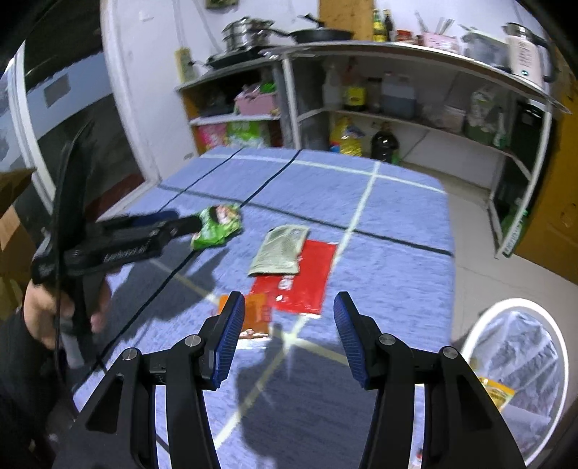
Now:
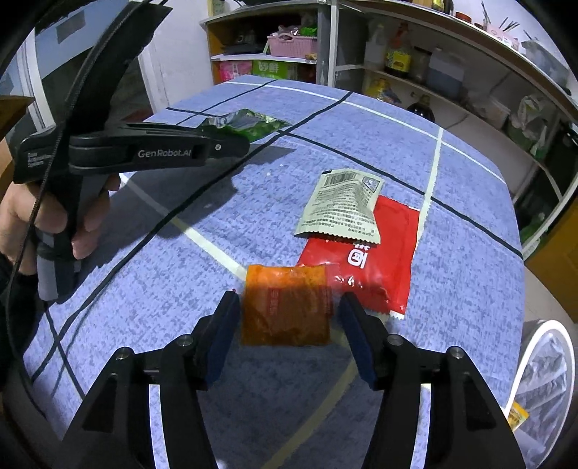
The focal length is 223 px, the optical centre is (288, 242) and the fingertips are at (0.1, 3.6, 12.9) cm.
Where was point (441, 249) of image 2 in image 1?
[355, 267]
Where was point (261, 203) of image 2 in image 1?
[228, 258]
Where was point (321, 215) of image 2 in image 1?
[261, 261]
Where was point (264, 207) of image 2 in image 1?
[230, 261]
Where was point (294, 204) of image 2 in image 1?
[249, 256]
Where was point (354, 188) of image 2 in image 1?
[283, 239]
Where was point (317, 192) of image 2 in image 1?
[263, 246]
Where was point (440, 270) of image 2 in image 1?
[353, 282]
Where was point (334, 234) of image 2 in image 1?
[267, 272]
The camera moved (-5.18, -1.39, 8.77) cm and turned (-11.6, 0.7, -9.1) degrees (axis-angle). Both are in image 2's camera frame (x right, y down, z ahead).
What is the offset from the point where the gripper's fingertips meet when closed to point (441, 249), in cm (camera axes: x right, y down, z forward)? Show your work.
Same point in image 1: (355, 267)
Lens distortion: too large to triangulate
Depth by eye ≈ 14.2 cm
Right of the camera ≈ 11.9 cm
Down from the camera ≈ 0.5 cm
From the fingertips = (right, down, depth) - fingertips = (11.9, 0.5, 14.2) - (0.1, 3.6, 12.9) = (11.8, -3.1, 1.3) cm
Between the fingers? no
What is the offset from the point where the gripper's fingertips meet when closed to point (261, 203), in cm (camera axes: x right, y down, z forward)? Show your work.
Same point in image 1: (228, 258)
Lens distortion: small
Corrected for the turn = (228, 258) rotated by (11.6, -0.7, 9.1) degrees = (226, 203)
Shift in x = 226 - 261 = -35 px
Pixels from centre = 226 - 288 = -62 px
Depth = (focal length × move right - pixels from centre × move ahead) / shift = (223 × (-5.18) - (-62) × 8.77) / (-35) = (-1155.14 - (-543.74)) / (-35) = -611.4 / (-35) = 17.5 cm
Right of the camera = (x - centre x) × depth / focal length = (261 - 288) × 17.5 / 223 = -2.1 cm
Down from the camera = (y - centre y) × depth / focal length = (203 - 242) × 17.5 / 223 = -3.1 cm
From the fingertips = (right, down, depth) - fingertips = (-2.1, -3.1, 17.5) - (0.1, 3.6, 12.9) = (-2.2, -6.7, 4.6) cm
Between the fingers? no
